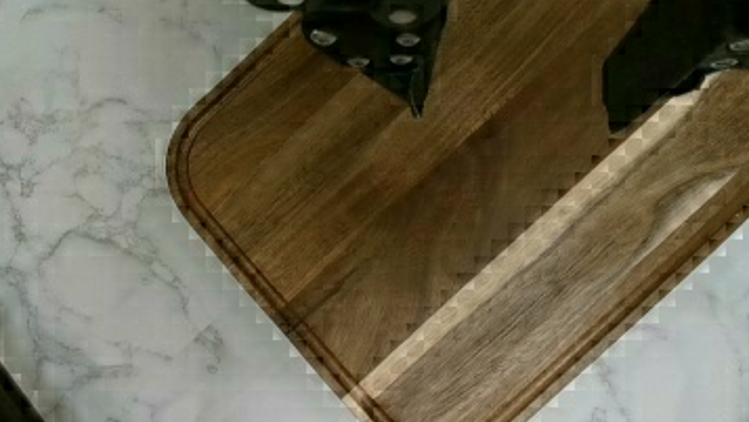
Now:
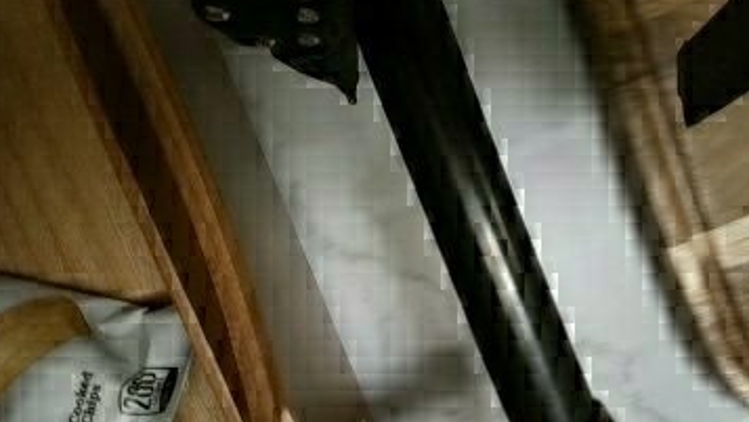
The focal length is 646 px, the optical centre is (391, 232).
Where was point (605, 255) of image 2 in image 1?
[326, 410]
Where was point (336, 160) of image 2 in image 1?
[182, 412]
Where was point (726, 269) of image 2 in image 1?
[375, 398]
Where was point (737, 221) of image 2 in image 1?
[370, 373]
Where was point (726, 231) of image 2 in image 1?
[367, 380]
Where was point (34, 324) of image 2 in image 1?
out of view
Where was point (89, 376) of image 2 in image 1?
out of view
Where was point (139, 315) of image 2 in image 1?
out of view
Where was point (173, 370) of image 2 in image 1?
out of view
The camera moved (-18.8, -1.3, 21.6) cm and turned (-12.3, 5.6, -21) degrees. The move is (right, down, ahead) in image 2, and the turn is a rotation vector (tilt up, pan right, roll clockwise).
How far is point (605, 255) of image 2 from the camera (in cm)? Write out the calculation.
Same point in image 1: (326, 410)
Lens distortion: small
Corrected for the turn = (326, 410) rotated by (12.3, -5.6, 21) degrees = (231, 226)
Parallax in x = 231 - 605 = -374 px
Pixels from centre = 231 - 391 = -160 px
Depth = (focal length × move right - pixels from centre × move ahead) / parallax = (646 × (-18.8) - (-160) × 21.6) / (-374) = (-12144.8 - (-3456)) / (-374) = -8688.8 / (-374) = 23.2 cm
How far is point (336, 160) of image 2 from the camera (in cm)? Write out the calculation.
Same point in image 1: (182, 412)
Lens distortion: small
Corrected for the turn = (182, 412) rotated by (12.3, -5.6, 21) degrees = (90, 177)
Parallax in x = 90 - 336 = -246 px
Pixels from centre = 90 - 391 = -301 px
Depth = (focal length × move right - pixels from centre × move ahead) / parallax = (646 × (-18.8) - (-301) × 21.6) / (-246) = (-12144.8 - (-6501.6)) / (-246) = -5643.2 / (-246) = 22.9 cm
